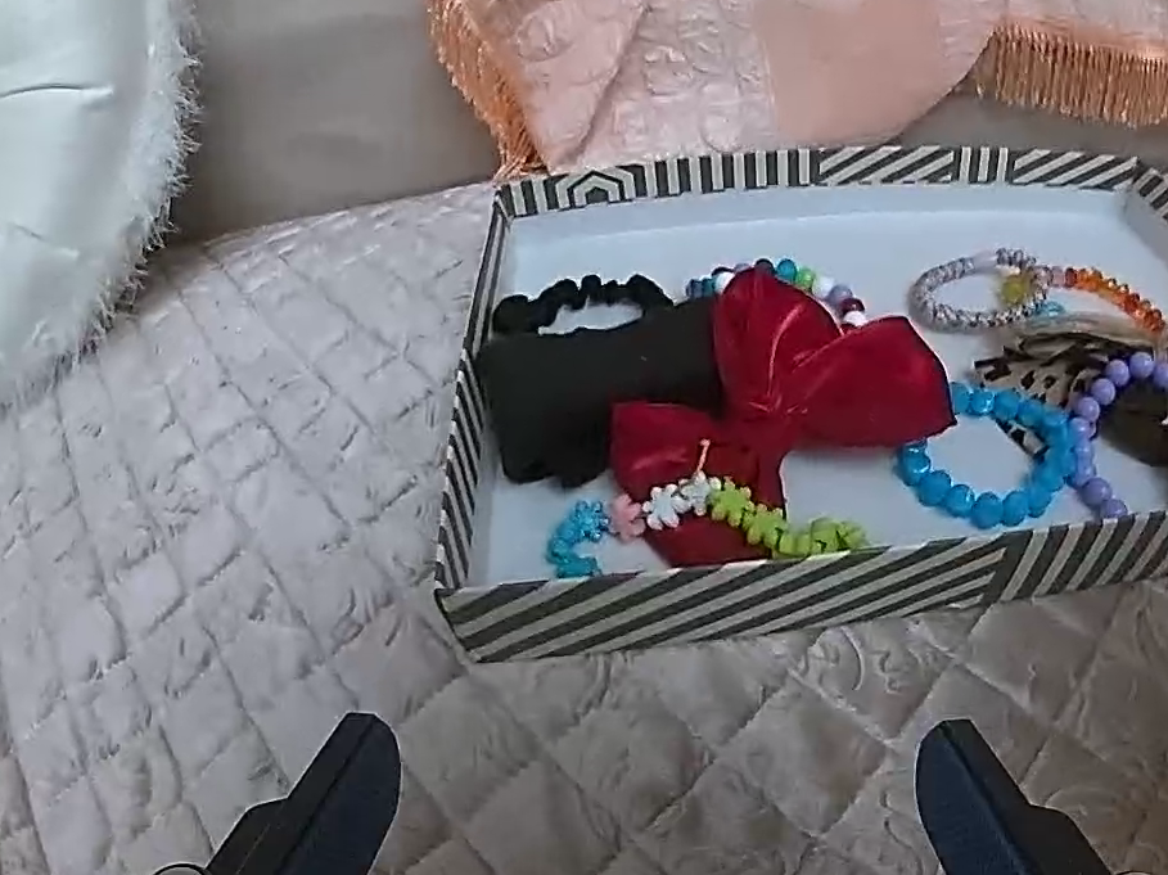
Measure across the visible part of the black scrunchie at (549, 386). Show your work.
Actual span ≈ 7.0 cm
Edges: (491, 418), (718, 377)
Span in the image = √((718 − 491)² + (418 − 377)²) = 231 px
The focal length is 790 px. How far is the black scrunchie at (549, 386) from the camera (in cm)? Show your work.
Depth = focal length × actual span ÷ span in the image = 790 × 7.0 ÷ 231 = 23.9 cm
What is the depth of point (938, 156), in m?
0.326
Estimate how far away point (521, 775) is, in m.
0.194
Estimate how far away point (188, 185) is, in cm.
44.2
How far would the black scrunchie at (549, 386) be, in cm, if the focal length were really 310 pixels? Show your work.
Depth = focal length × actual span ÷ span in the image = 310 × 7.0 ÷ 231 = 9.4 cm
